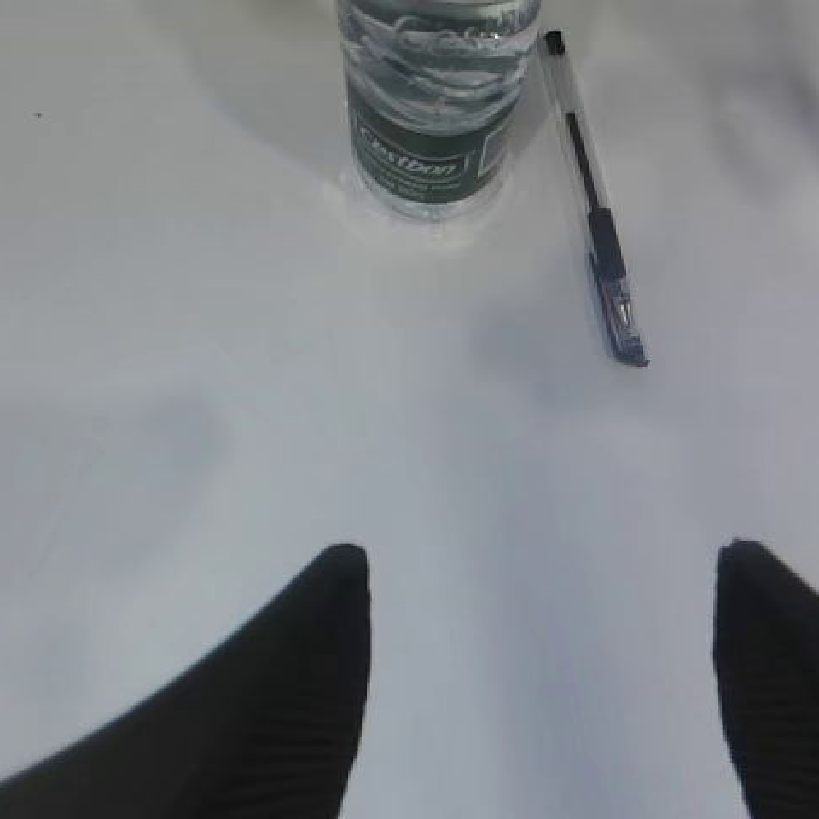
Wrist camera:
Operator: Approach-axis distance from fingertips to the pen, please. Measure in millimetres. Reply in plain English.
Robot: For the fingertips to be even with the pen, the arm must advance 239 millimeters.
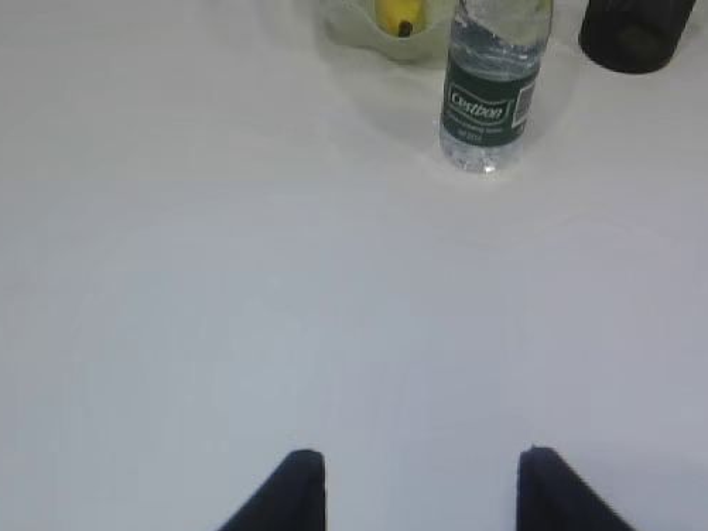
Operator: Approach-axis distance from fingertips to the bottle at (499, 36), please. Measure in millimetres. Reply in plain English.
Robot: For the fingertips to be even with the bottle at (499, 36), the arm must advance 339 millimeters.
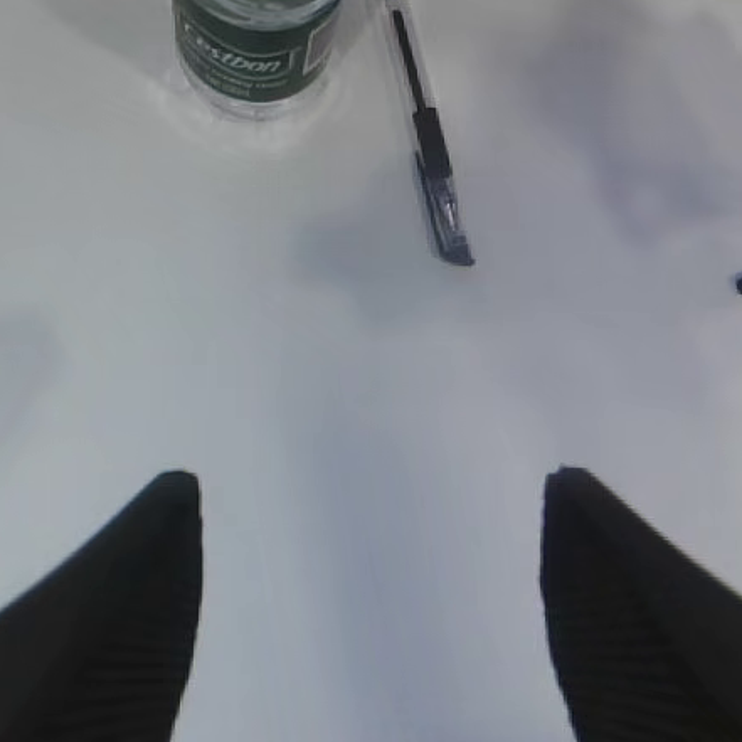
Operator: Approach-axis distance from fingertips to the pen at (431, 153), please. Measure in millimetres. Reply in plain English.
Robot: For the fingertips to be even with the pen at (431, 153), the arm must advance 241 millimeters.
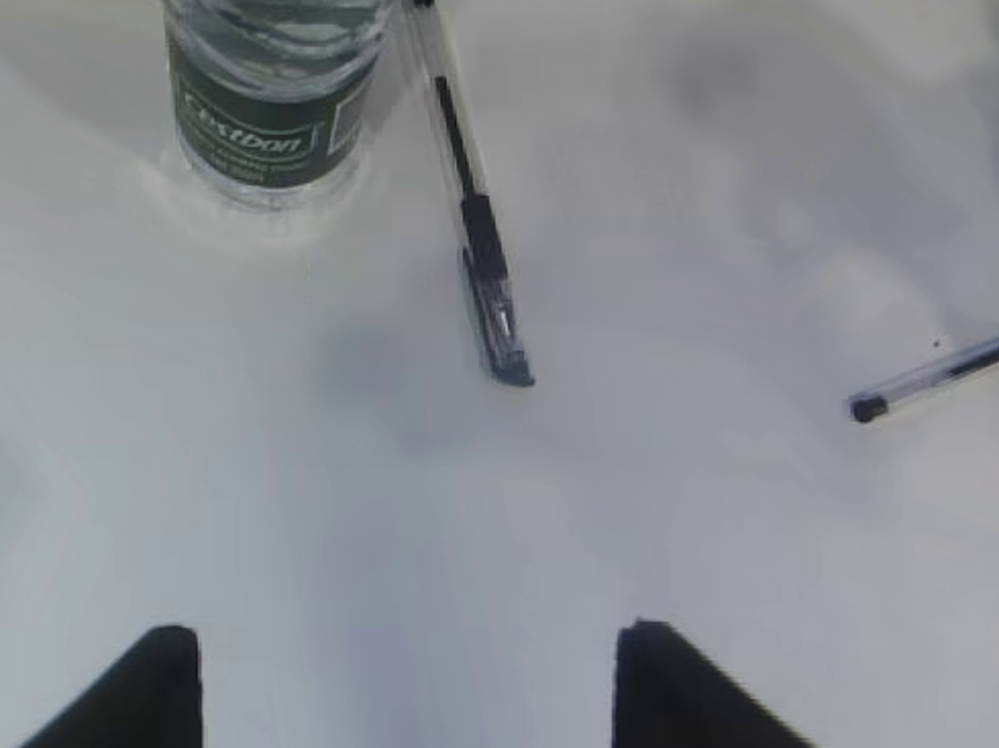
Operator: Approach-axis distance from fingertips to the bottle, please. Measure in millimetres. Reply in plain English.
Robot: For the fingertips to be even with the bottle, the arm must advance 161 millimeters.
